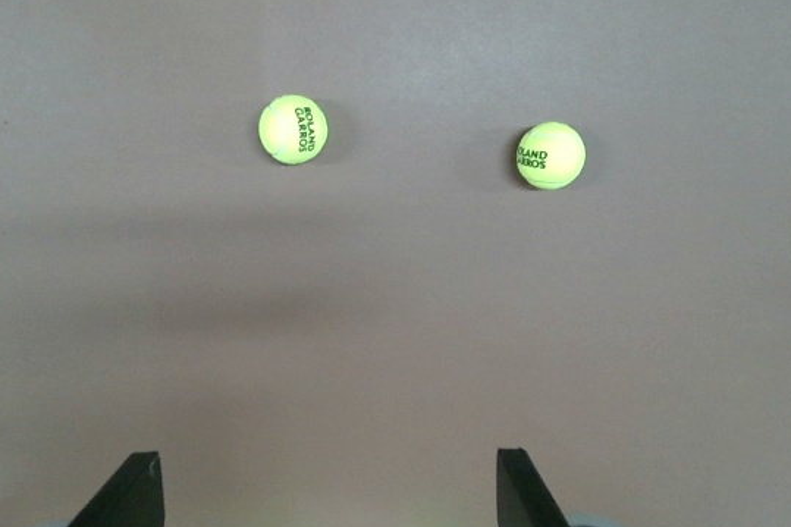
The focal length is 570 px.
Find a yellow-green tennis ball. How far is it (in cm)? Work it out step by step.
Pixel: (294, 126)
Edges: (268, 105), (317, 154)
Span in the image = √((317 - 268)² + (154 - 105)²) = 69 px
Physical span ≈ 6.7 cm
Depth = focal length × physical span / span in the image = 570 × 6.7 / 69 = 55.3 cm
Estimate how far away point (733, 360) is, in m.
0.667
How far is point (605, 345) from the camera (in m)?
0.664
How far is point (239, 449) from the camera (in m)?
0.698
